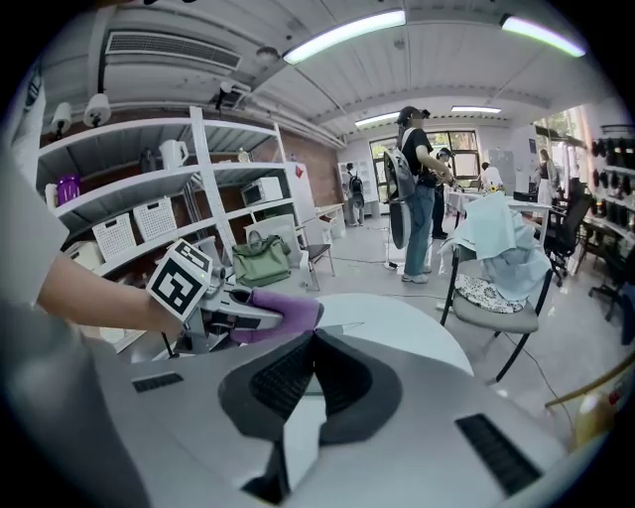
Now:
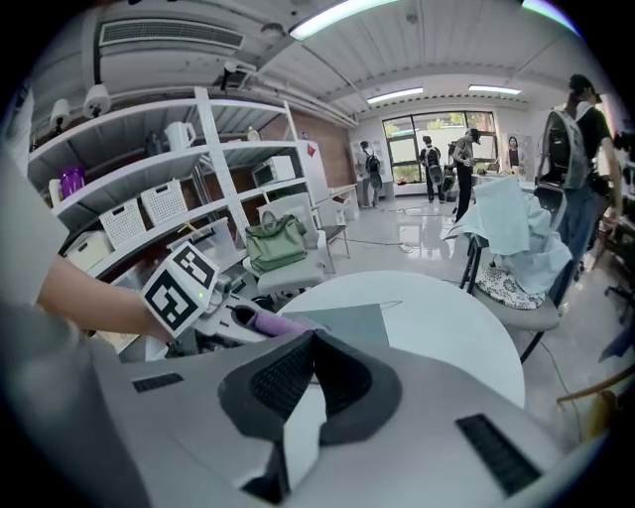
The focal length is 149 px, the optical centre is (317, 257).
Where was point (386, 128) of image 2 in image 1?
[373, 149]
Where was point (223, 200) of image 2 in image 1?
[212, 219]
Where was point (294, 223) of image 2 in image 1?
[279, 243]
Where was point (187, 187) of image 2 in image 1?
[177, 202]
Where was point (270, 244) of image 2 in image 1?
[255, 263]
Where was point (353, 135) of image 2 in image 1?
[341, 156]
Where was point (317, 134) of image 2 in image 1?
[306, 155]
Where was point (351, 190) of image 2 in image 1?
[338, 210]
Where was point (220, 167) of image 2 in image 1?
[210, 187]
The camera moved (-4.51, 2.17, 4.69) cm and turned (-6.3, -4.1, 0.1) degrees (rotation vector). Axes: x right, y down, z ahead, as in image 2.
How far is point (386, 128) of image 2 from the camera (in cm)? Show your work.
Same point in image 1: (373, 149)
Lens distortion: too large to triangulate
Depth by eye ≈ 352.5 cm
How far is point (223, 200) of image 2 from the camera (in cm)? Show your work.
Same point in image 1: (212, 219)
Lens distortion: too large to triangulate
Depth by eye ≈ 94.8 cm
